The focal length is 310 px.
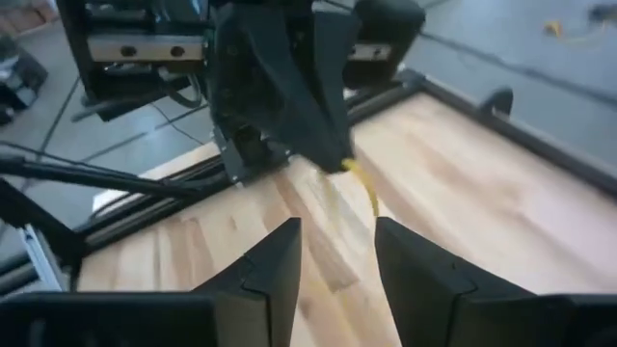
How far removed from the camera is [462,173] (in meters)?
0.473

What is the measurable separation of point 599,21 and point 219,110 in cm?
319.2

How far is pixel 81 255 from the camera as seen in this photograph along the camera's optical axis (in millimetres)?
552

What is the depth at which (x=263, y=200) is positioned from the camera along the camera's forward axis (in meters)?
0.542

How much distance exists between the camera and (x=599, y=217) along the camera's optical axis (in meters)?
0.372

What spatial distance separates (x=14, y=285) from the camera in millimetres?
534

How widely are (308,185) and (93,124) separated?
363.8 cm

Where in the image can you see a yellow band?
(369, 189)

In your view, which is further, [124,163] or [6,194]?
[124,163]

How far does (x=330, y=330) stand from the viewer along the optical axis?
0.362 metres

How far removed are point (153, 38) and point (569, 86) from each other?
2435mm

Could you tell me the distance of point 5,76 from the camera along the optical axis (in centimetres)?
393.1

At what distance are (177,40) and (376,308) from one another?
1.119ft

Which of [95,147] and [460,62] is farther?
[95,147]

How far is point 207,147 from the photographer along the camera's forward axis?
27.76 inches

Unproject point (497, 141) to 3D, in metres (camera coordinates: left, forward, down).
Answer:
(-0.302, 0.499, -0.056)

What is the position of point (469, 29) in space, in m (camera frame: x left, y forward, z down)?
(-1.385, 2.679, -1.265)
